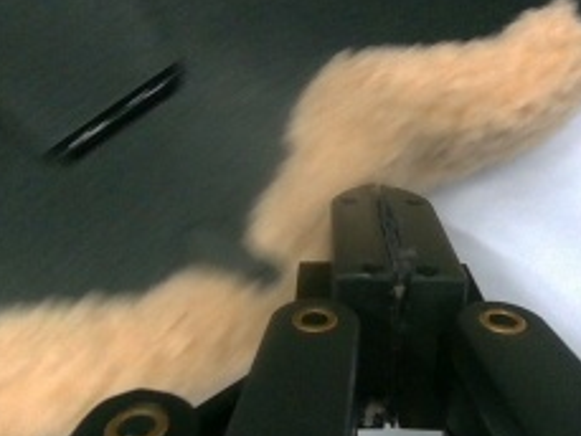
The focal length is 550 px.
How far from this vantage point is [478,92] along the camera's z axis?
11.8cm

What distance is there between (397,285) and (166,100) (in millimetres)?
82

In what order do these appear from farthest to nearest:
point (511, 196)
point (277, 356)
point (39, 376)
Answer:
point (511, 196)
point (39, 376)
point (277, 356)

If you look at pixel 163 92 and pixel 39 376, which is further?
pixel 163 92

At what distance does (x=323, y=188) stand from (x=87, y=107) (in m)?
0.06

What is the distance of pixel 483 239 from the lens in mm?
128

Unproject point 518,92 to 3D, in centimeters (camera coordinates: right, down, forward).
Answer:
(5.0, -2.8, 11.8)

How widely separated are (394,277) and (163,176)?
67mm

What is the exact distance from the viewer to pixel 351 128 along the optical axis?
11.8cm

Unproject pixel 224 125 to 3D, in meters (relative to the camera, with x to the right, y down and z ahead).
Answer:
(-0.015, -0.022, 0.129)

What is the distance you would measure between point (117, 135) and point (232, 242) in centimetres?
4.1

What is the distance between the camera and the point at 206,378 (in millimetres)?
102

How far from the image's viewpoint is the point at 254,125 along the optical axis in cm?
12.7

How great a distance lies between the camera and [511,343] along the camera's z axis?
66 millimetres

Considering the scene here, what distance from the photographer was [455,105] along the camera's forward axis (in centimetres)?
11.6

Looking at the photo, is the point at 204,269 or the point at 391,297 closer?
the point at 391,297

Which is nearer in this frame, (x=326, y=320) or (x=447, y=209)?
(x=326, y=320)

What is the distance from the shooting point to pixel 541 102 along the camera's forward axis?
118 mm

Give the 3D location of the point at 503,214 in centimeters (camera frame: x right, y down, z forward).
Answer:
(5.0, -0.1, 12.7)

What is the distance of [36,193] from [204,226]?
0.134 feet

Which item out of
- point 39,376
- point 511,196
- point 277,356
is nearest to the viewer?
point 277,356

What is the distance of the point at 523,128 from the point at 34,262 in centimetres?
11.0

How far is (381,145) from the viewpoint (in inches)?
4.53
